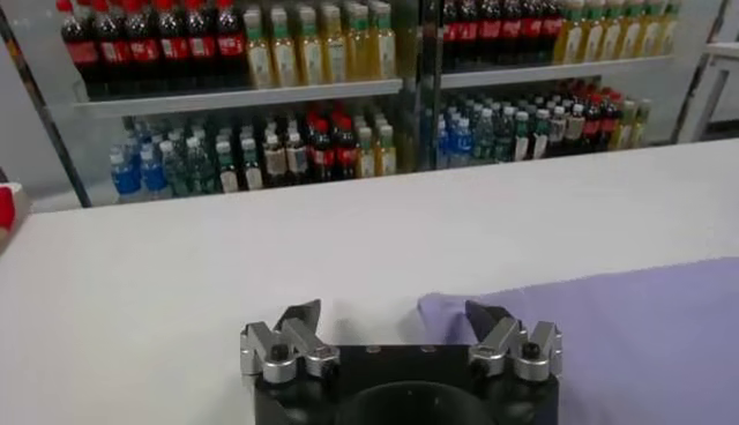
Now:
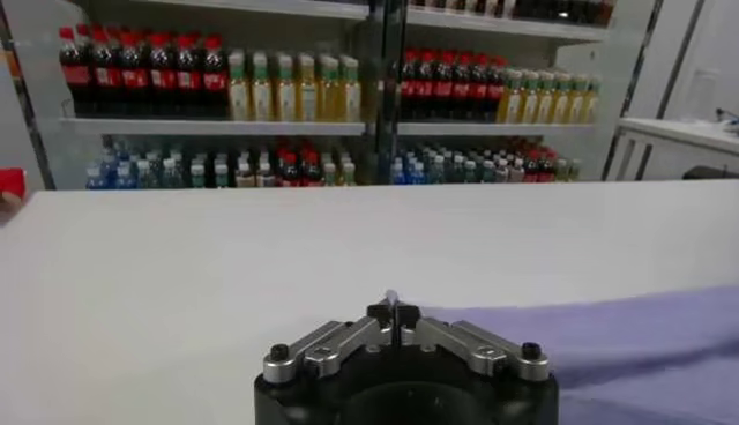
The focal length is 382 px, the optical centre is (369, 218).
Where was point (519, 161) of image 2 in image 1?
[578, 107]
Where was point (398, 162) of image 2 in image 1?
[441, 119]
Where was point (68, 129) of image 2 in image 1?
[84, 115]
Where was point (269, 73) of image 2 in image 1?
[290, 30]
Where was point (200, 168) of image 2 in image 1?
[225, 144]
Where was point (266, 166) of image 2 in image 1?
[295, 137]
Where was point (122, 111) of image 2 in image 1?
[137, 89]
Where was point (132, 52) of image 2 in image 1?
[137, 20]
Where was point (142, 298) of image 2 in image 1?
[160, 393]
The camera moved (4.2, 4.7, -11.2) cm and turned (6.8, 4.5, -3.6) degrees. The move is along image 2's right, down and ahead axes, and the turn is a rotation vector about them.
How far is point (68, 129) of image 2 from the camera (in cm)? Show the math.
Same point in image 1: (84, 115)
Lens distortion: small
Without the rotation = (84, 115) rotated by (-6.8, -4.5, 3.6) degrees = (50, 138)
Parallax in x = 50 − 68 = -18 px
Pixels from centre = 50 − 369 = -319 px
Depth = (focal length × move right − pixels from centre × move ahead) ÷ parallax = (382 × 4.2 − (-319) × (-11.2)) ÷ (-18) = (1604.4 − 3572.8) ÷ (-18) = -1968.4 ÷ (-18) = 109.4 cm
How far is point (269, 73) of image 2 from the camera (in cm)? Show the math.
Same point in image 1: (290, 30)
Lens distortion: small
Without the rotation = (290, 30) rotated by (-6.8, -4.5, 3.6) degrees = (273, 75)
Parallax in x = 273 − 269 = 4 px, too small to triangulate
Depth ≈ 119.3 cm
